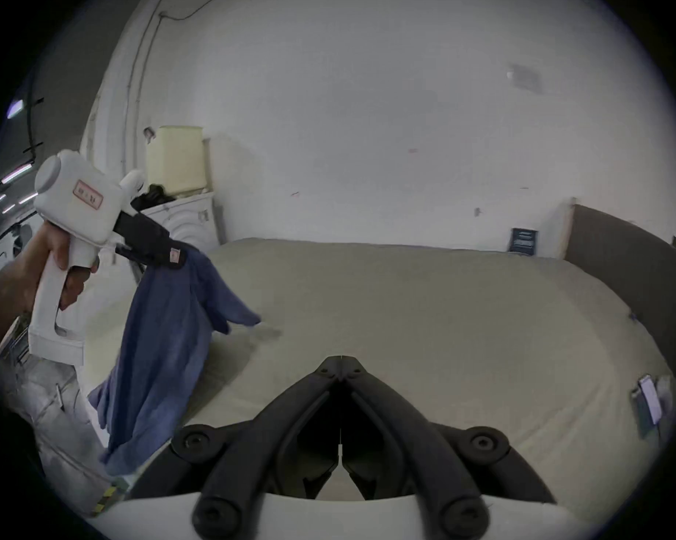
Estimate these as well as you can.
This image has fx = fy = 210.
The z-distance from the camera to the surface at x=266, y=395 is 0.292 m.
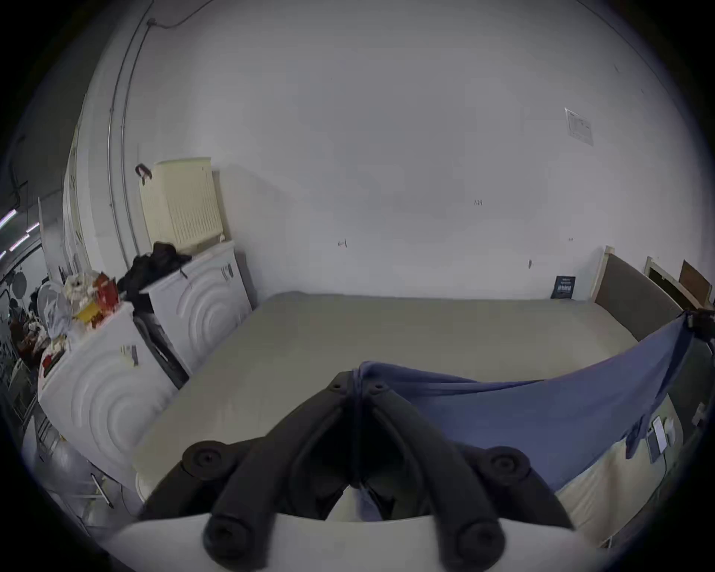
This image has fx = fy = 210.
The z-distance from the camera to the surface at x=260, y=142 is 0.828 m.
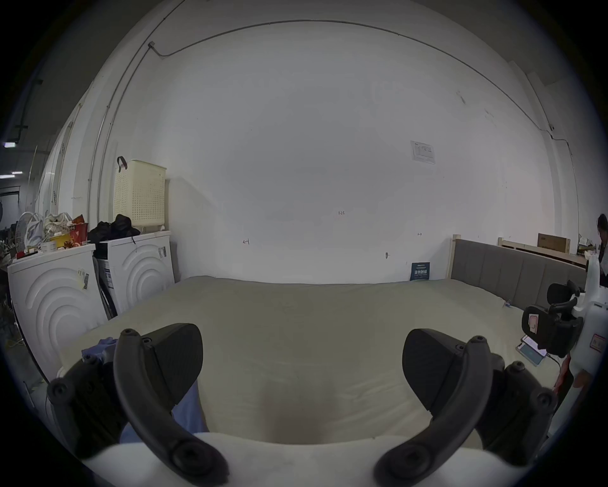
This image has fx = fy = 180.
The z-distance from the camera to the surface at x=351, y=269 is 1.188 m.
